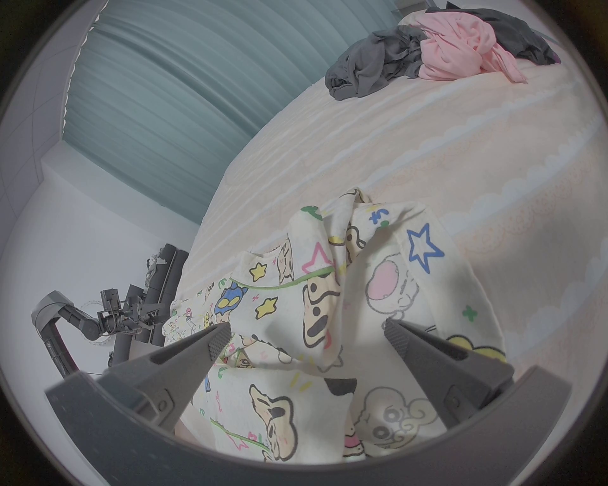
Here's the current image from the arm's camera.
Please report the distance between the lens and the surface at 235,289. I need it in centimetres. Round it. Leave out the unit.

17

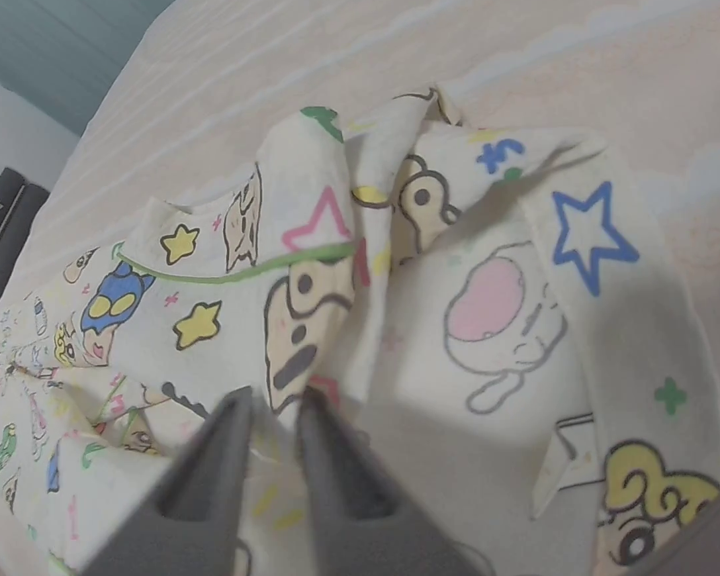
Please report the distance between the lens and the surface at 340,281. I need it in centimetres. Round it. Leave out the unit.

8

